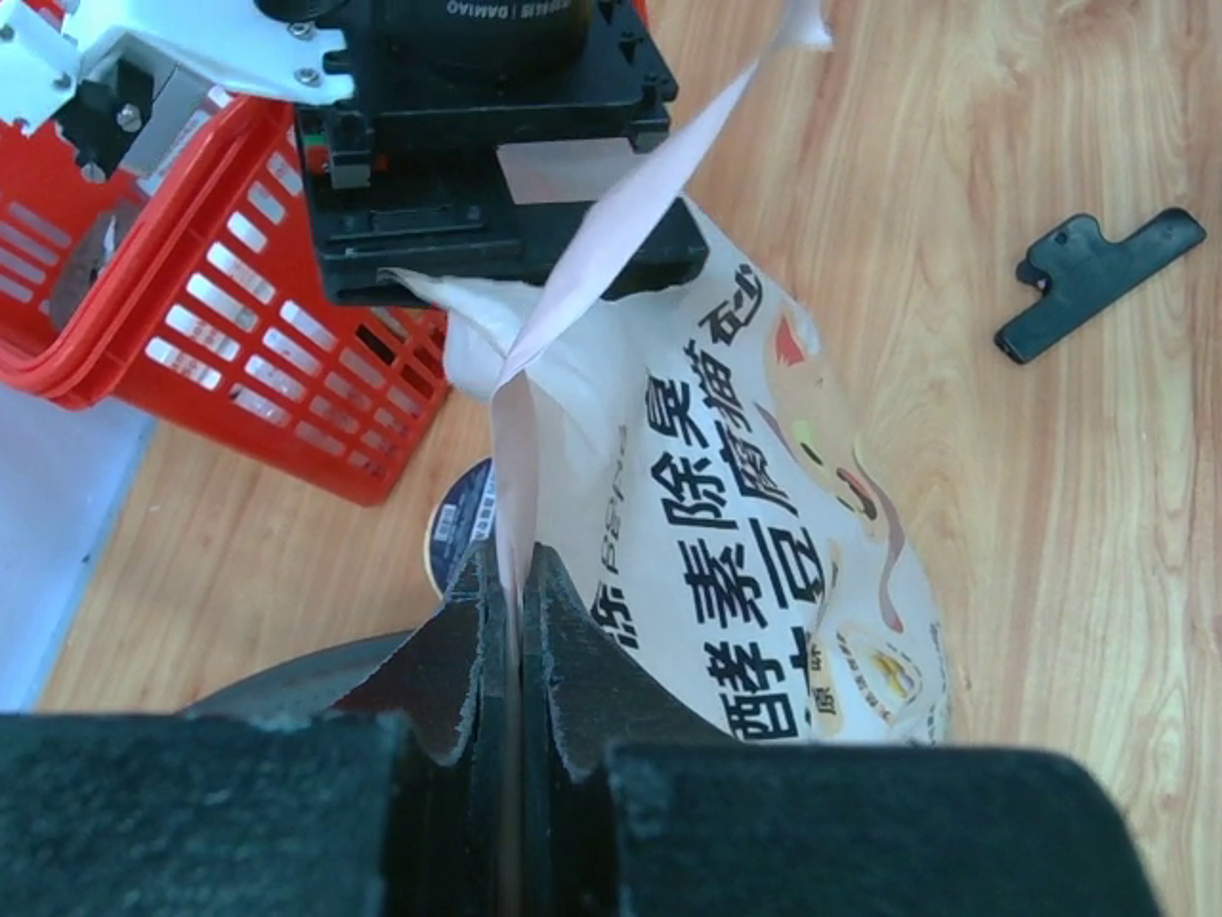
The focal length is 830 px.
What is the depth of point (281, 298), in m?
0.374
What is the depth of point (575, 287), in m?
0.160
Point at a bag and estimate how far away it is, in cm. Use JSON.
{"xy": [684, 476], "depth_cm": 19.4}
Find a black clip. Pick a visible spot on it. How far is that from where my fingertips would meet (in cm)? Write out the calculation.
Where the fingertips would meet: pixel (515, 563), depth ≈ 14.9 cm
Black clip: pixel (1083, 268), depth ≈ 38.9 cm
Ahead = object depth - fingertip depth = 38.9 - 14.9 = 24.0 cm
Right of the fingertips ≈ 26.8 cm
Down from the fingertips ≈ -11.2 cm
Total distance = √(ahead² + right² + down²) = √(24.0² + 26.8² + (-11.2)²) = 37.7 cm
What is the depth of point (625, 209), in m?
0.168
